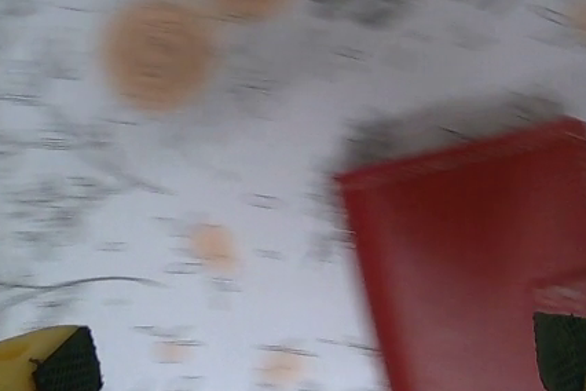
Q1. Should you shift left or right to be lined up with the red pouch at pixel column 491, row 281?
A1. Right.

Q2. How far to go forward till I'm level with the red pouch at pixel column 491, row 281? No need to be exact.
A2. 5 cm.

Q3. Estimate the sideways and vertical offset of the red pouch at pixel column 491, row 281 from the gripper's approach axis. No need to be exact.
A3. 5 cm to the right, 3 cm down.

